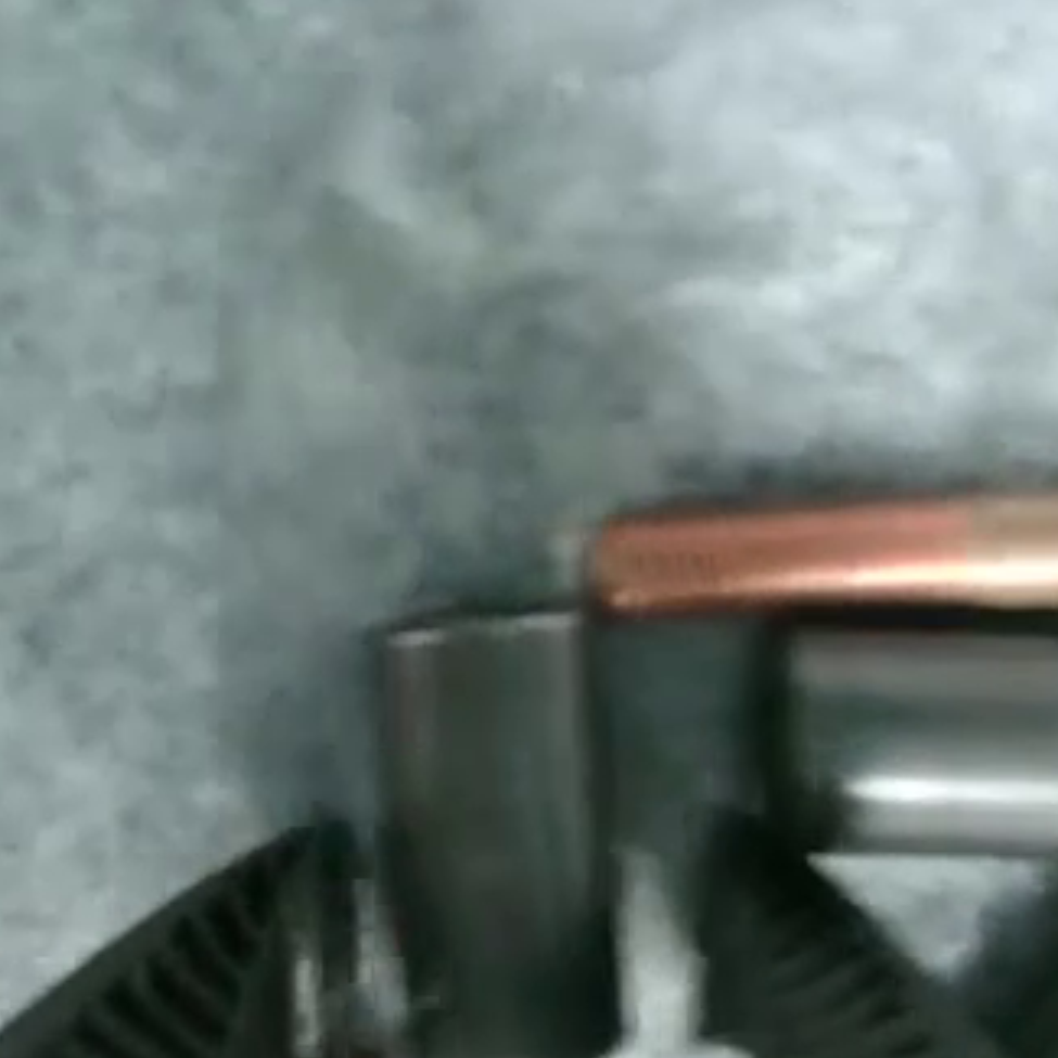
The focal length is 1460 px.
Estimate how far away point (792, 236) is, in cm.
11.1
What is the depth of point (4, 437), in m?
0.112
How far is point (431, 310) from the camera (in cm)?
11.2
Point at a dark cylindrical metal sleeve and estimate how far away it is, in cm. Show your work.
Location: (502, 883)
Edge pixels: (386, 856), (603, 834)
Apparent size = √((603 − 386)² + (856 − 834)²) = 218 px
Physical size ≈ 1.6 cm
Depth = focal length × physical size / apparent size = 1460 × 1.6 / 218 = 10.7 cm
